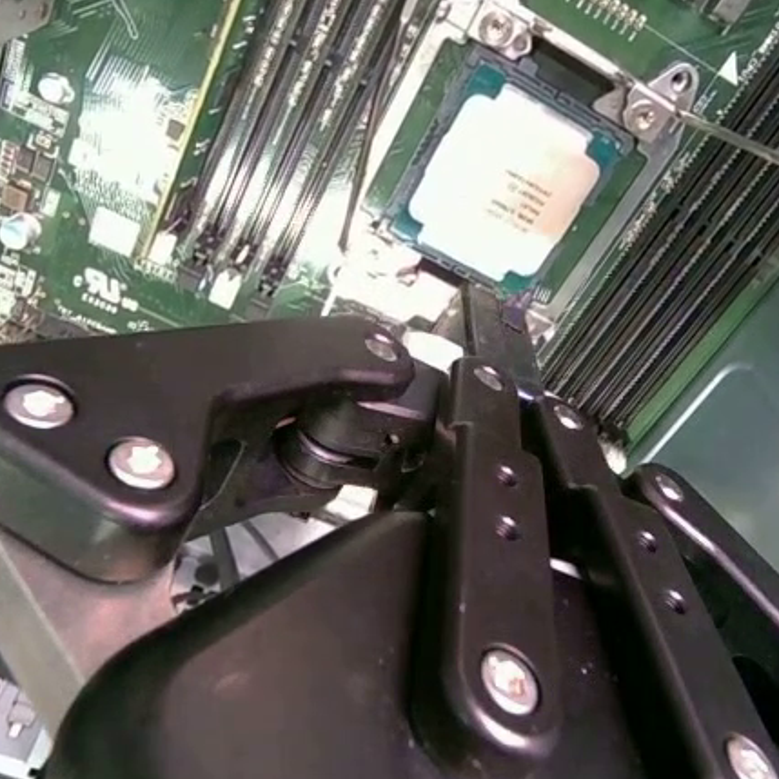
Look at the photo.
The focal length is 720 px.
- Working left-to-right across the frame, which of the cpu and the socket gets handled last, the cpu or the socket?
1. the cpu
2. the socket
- 2.
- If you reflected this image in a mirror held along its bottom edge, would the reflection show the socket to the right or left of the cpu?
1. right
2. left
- 1.
